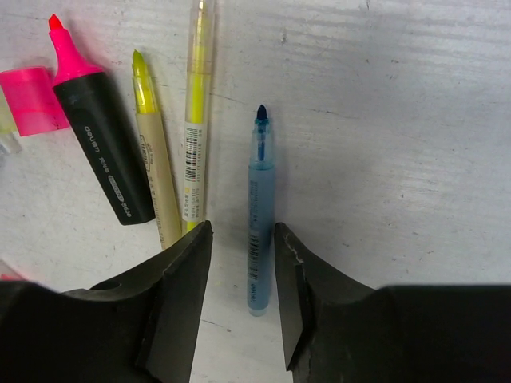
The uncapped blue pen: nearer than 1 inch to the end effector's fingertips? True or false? true
